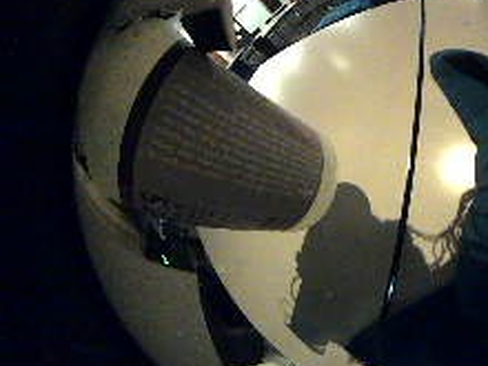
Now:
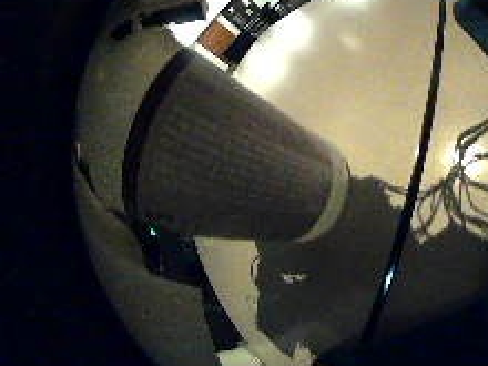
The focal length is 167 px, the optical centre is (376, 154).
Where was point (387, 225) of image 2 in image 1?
[389, 239]
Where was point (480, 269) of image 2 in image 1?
[451, 263]
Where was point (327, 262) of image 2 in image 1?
[351, 269]
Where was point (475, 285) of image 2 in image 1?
[450, 273]
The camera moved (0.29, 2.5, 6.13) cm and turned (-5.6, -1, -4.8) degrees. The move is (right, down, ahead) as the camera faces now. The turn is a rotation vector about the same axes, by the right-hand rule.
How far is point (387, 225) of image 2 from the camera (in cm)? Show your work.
Same point in image 1: (389, 239)
Lens distortion: too large to triangulate
Estimated depth ≈ 9.9 cm
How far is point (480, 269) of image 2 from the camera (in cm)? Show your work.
Same point in image 1: (451, 263)
Lens distortion: too large to triangulate
Estimated depth ≈ 7.3 cm
